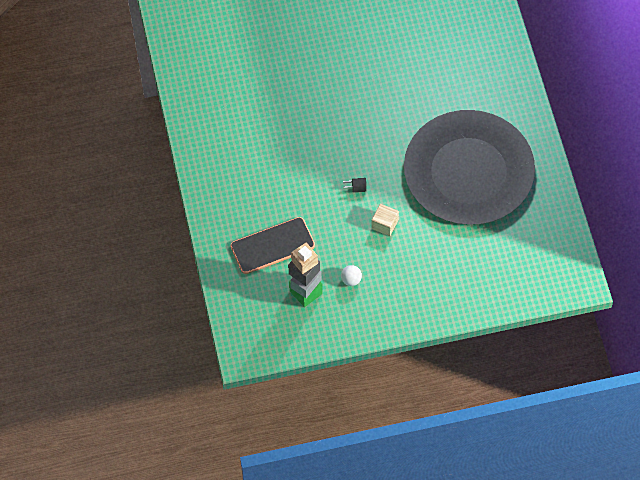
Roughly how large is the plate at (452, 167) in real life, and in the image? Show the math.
Real size ≈ 25.6 cm
Endpoints: (404, 167), (534, 167)
Apparent size = 534 - 404 = 130 px
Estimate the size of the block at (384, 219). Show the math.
Real size ≈ 5.0 cm
Endpoints: (379, 231), (390, 208)
Apparent size = √((390 - 379)² + (231 - 208)²) = 25 px
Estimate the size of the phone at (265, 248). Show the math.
Real size ≈ 15.1 cm
Endpoints: (236, 259), (308, 232)
Apparent size = √((308 - 236)² + (259 - 232)²) = 77 px
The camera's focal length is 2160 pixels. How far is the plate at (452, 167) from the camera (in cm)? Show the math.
Distance from the camera = focal length · real size / apparent size = 2160 · 25.6 / 130 = 425.4 cm
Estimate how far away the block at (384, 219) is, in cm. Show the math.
Distance from the camera = focal length · real size / apparent size = 2160 · 5.0 / 25 = 432.0 cm
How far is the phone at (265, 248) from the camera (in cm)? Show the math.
Distance from the camera = focal length · real size / apparent size = 2160 · 15.1 / 77 = 423.6 cm
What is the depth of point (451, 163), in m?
4.272
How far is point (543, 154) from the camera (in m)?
4.284
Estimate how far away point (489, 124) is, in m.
4.299
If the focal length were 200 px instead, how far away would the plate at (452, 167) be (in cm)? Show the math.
Distance from the camera = focal length · real size / apparent size = 200 · 25.6 / 130 = 39.4 cm
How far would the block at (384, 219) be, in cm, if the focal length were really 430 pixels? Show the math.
Distance from the camera = focal length · real size / apparent size = 430 · 5.0 / 25 = 86.0 cm
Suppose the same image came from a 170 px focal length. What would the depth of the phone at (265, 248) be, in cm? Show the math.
Distance from the camera = focal length · real size / apparent size = 170 · 15.1 / 77 = 33.3 cm
